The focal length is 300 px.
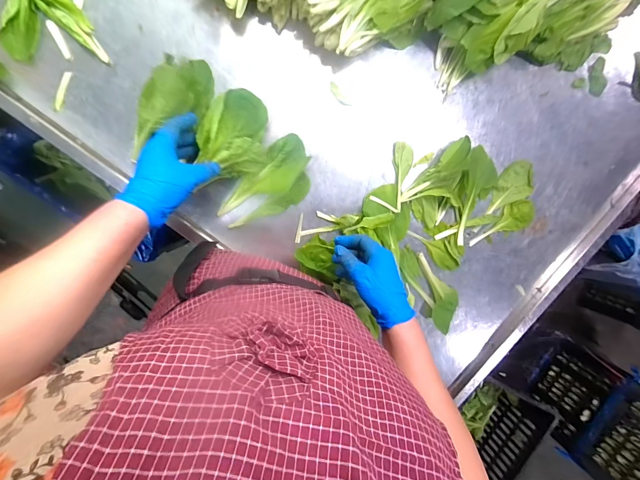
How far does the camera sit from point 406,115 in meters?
0.510

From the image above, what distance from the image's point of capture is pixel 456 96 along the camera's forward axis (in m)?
0.498

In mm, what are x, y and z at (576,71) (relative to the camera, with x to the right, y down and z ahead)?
(421, -277, 495)

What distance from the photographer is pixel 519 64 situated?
1.620ft

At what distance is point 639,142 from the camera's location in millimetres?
510

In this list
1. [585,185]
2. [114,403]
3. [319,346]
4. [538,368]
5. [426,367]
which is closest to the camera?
[114,403]

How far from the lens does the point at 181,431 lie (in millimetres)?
157

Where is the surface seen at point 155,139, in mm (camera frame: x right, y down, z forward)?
(-204, -125, 374)

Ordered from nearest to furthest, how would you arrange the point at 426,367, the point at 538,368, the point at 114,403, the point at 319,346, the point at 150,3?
the point at 114,403 < the point at 319,346 < the point at 426,367 < the point at 150,3 < the point at 538,368

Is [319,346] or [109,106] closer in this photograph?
[319,346]

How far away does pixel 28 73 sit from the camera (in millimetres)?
453

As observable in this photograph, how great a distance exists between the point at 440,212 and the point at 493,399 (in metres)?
0.848

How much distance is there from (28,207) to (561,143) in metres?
1.668

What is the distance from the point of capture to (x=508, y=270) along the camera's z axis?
54.4 cm

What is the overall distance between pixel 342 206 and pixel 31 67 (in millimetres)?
517

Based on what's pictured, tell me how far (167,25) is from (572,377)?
4.762 ft

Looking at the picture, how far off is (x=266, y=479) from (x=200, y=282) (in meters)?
0.292

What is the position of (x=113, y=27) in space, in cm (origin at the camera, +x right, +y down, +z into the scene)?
(-30.8, -31.7, 45.0)

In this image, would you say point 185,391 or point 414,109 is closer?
point 185,391

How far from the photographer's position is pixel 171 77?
389 mm

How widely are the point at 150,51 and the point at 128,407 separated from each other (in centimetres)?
50.1

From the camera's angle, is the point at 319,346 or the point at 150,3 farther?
the point at 150,3

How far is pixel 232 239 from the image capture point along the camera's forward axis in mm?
511
